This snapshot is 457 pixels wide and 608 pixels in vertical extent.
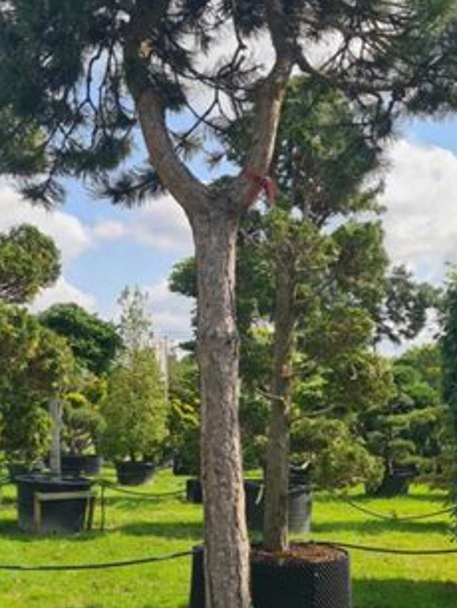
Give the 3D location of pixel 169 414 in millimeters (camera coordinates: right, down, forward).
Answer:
(-998, 1875, 14608)

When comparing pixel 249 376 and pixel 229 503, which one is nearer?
pixel 229 503

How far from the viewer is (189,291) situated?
9.16 metres

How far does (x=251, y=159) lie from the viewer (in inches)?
119

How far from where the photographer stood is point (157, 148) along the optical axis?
10.2 feet

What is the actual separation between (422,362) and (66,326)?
11884 mm

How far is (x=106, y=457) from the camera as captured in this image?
1727 cm

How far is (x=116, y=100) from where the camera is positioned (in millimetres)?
3633

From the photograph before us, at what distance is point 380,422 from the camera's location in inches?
573

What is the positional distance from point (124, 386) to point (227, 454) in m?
12.8

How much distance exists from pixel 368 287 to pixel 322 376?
103cm

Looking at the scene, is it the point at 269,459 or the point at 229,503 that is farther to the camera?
the point at 269,459

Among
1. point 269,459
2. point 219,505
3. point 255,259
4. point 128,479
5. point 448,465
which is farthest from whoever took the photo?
point 128,479

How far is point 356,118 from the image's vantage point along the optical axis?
3997 millimetres

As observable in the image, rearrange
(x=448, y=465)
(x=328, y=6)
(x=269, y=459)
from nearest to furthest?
(x=328, y=6) → (x=269, y=459) → (x=448, y=465)

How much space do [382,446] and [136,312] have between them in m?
6.34

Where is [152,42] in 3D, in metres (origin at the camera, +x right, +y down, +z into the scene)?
(-0.30, -1.02, 3.42)

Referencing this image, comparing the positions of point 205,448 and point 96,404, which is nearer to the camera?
point 205,448

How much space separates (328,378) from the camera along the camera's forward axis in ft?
22.0

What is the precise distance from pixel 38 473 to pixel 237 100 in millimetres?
8513

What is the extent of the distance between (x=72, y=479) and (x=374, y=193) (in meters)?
5.67

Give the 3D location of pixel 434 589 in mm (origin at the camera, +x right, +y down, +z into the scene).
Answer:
(1603, 2228, 6752)

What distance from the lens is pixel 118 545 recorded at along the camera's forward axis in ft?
28.1
